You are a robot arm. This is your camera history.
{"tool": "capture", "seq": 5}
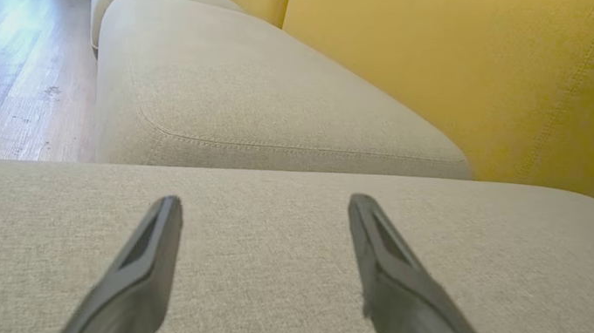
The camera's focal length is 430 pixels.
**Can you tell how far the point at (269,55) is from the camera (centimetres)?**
84.7

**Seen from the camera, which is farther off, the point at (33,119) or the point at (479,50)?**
point at (33,119)

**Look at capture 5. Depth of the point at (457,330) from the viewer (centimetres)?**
6.8

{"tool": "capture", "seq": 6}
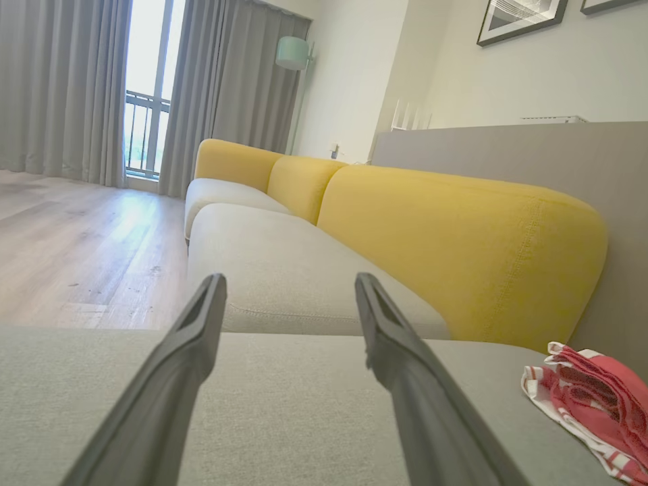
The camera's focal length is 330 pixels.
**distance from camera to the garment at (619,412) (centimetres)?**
34.9

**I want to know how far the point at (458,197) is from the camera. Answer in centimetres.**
92.4

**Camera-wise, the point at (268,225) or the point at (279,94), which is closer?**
point at (268,225)

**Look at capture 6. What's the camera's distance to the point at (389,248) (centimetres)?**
112.6

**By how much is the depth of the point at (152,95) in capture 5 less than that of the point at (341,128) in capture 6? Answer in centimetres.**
182.2

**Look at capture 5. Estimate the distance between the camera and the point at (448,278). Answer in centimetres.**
27.3

